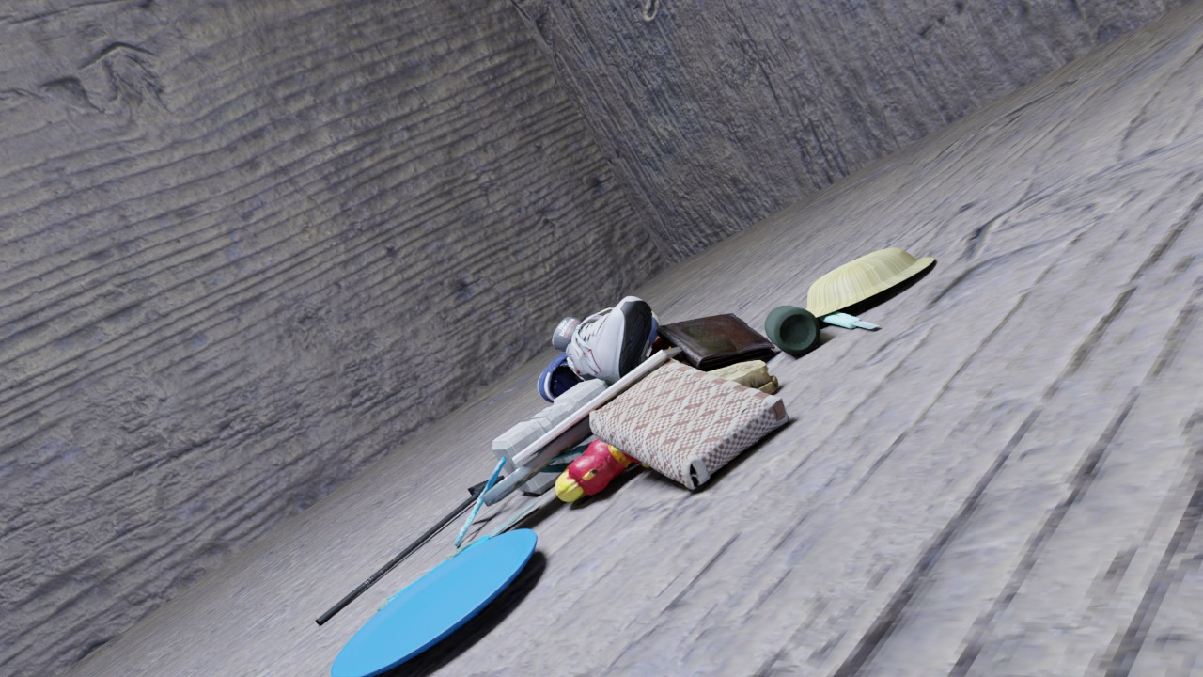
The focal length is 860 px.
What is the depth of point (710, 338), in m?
1.083
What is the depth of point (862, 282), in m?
1.089
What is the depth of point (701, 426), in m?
0.827
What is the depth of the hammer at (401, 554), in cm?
122.0
